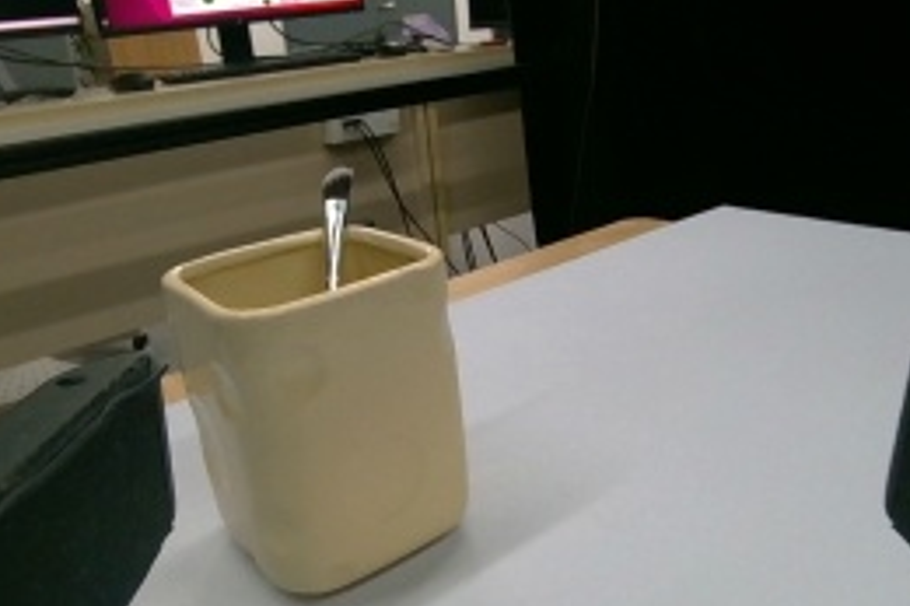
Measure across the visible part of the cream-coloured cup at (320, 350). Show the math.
True span ≈ 13.0 cm
Opposite edges: (291, 234), (375, 567)
Span in the image = sqrt((375 - 291)^2 + (567 - 234)^2) = 343 px
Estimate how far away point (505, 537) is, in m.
0.286
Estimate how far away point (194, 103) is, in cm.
136.6
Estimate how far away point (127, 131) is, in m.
1.055
